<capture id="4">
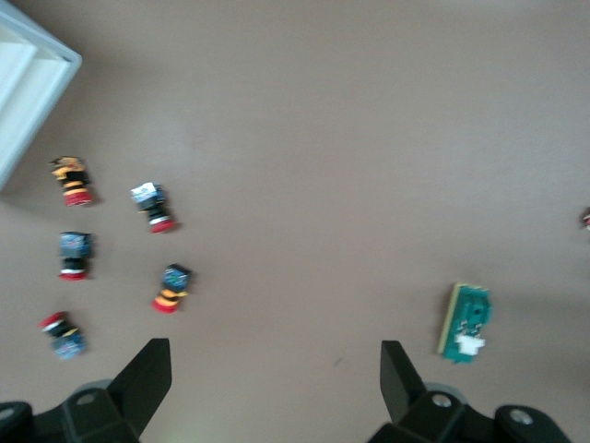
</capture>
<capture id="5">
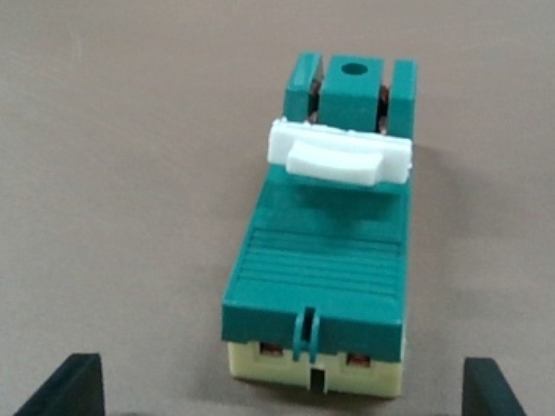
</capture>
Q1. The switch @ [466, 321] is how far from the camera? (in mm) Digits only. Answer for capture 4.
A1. 536

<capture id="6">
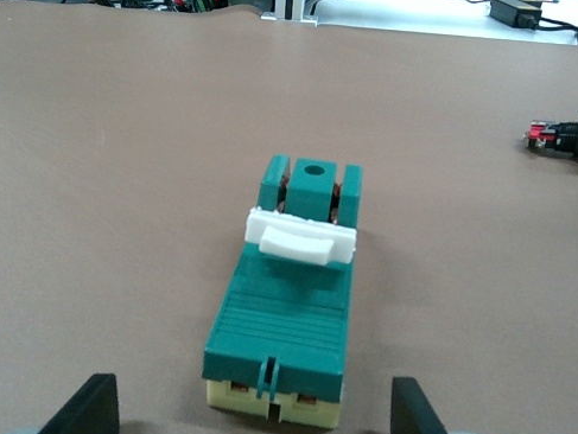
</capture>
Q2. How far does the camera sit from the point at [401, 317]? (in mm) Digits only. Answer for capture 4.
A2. 586

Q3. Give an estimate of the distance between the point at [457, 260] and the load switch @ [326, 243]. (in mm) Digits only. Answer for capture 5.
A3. 56

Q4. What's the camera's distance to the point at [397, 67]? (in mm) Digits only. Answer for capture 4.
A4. 542

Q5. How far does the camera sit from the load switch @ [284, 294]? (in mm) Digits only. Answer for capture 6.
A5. 157

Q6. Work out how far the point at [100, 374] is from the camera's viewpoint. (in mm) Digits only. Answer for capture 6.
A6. 146

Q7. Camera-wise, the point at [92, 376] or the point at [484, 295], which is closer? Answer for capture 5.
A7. point at [92, 376]

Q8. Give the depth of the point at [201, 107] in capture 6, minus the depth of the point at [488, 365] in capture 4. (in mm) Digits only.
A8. -208

